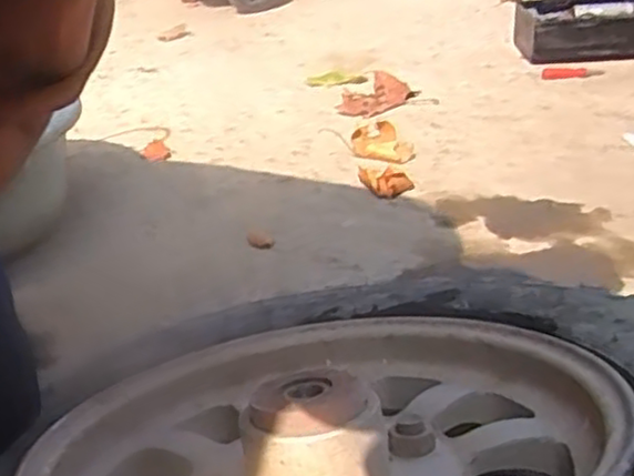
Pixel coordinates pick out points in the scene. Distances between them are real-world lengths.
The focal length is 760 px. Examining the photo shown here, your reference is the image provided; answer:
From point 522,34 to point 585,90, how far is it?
0.724 ft

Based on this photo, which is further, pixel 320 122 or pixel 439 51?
pixel 439 51

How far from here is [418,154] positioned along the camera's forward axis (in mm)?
992

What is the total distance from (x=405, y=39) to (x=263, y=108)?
0.46 metres

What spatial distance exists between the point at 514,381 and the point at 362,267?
368 mm

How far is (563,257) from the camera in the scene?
2.507 ft

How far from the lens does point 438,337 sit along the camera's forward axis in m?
0.45

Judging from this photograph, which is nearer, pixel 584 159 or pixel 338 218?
pixel 338 218

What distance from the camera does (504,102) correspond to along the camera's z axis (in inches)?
46.29

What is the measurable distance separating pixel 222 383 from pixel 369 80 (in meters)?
0.86

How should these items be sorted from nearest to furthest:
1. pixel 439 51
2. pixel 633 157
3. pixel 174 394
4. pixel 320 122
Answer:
pixel 174 394
pixel 633 157
pixel 320 122
pixel 439 51

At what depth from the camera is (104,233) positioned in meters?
0.89

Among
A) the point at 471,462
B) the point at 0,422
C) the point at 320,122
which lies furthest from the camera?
the point at 320,122

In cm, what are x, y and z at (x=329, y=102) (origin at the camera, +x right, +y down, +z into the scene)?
(1.4, -20.4, 118.8)

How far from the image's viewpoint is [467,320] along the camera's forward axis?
44.7 cm

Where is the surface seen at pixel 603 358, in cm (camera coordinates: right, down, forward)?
(13.0, 5.6, 36.0)

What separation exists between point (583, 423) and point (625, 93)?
924 mm

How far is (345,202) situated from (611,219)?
280 millimetres

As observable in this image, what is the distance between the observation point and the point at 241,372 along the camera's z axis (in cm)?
46.9

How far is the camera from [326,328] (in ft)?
1.57

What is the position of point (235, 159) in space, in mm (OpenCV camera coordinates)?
(-112, -104, 1019)

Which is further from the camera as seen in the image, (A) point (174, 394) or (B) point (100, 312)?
(B) point (100, 312)

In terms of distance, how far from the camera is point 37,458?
1.116 ft
